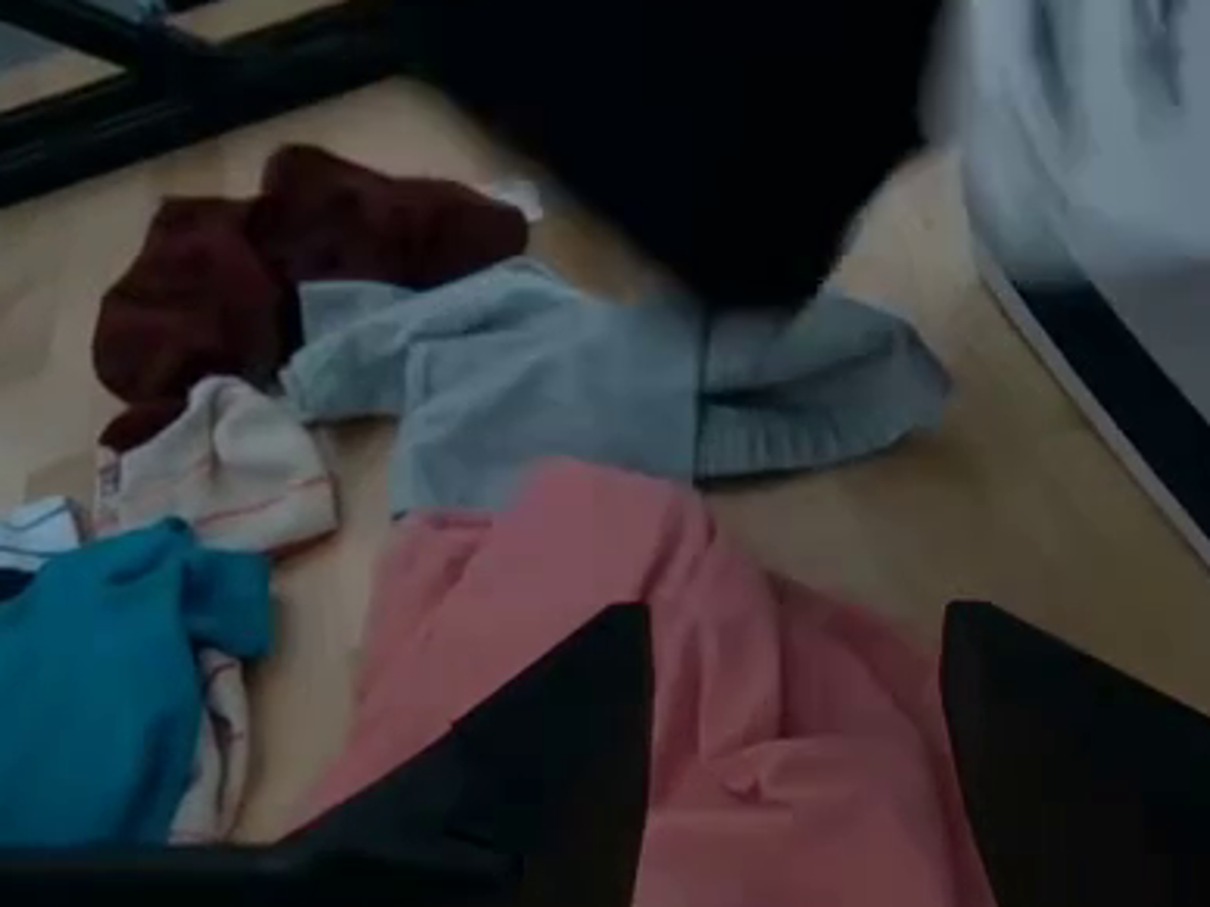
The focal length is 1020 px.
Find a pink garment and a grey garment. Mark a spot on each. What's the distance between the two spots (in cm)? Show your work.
Pink garment: at (812, 883), depth ≈ 23.7 cm
Grey garment: at (522, 372), depth ≈ 35.5 cm
Difference across the image ≈ 15.9 cm
Depth difference = 35.5 − 23.7 = 11.8 cm
Total distance = √(difference across the image² + depth difference²) = √(15.9² + 11.8²) = 19.8 cm
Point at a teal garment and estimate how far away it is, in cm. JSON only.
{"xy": [73, 668], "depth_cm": 30.5}
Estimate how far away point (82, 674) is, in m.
0.302
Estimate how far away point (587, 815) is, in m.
0.073
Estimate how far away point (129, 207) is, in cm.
53.9
